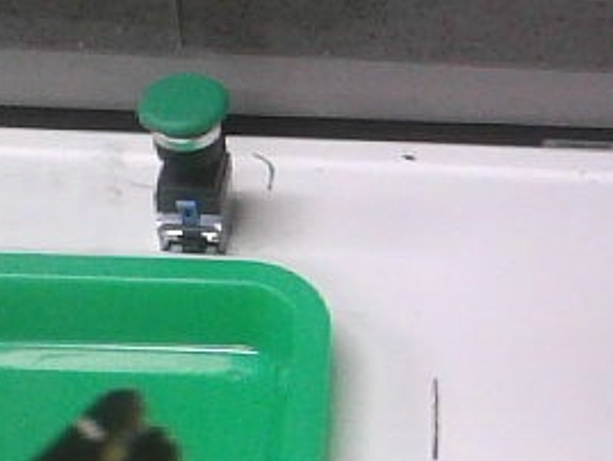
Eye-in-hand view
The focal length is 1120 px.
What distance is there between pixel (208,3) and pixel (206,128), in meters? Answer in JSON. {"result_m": 0.076}
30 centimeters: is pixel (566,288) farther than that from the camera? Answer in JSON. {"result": true}
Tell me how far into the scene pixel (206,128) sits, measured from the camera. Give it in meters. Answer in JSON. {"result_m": 0.469}
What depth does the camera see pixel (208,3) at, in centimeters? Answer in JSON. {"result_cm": 51.2}
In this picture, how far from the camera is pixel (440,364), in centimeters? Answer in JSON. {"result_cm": 46.5}
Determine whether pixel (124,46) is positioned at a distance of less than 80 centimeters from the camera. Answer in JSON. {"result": true}
